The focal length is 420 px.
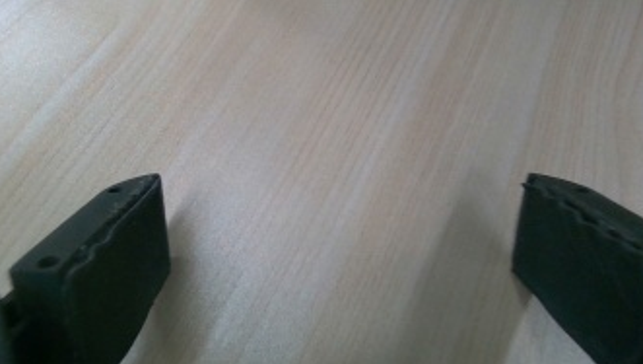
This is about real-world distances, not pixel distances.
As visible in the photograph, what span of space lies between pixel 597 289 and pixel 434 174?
47mm

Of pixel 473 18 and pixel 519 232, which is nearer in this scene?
pixel 519 232

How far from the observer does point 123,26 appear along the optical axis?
125 millimetres

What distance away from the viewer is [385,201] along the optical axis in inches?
4.22

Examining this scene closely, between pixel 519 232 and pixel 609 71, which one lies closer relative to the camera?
pixel 519 232

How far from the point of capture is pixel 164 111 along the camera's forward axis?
114mm

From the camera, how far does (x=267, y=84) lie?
0.12m

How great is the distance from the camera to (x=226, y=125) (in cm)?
11.3

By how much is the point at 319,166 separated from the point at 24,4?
0.357 feet

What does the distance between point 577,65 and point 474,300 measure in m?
0.08

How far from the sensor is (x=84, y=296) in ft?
0.20

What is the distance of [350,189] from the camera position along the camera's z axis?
0.354ft

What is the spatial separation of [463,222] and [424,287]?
0.063 feet

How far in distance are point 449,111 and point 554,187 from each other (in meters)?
0.04

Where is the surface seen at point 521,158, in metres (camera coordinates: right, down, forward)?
(0.053, -0.006, 0.114)

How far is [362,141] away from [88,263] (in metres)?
0.07

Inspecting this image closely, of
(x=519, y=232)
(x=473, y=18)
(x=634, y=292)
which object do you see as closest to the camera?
(x=634, y=292)

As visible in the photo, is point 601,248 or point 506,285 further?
point 506,285

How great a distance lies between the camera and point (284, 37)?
0.13 metres

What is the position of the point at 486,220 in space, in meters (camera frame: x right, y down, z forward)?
(0.041, 0.010, 0.107)

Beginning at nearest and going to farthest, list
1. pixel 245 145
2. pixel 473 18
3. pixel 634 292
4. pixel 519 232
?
pixel 634 292
pixel 519 232
pixel 245 145
pixel 473 18

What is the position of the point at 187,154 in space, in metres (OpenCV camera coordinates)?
(-0.035, -0.007, 0.109)

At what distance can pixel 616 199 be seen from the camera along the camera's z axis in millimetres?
111
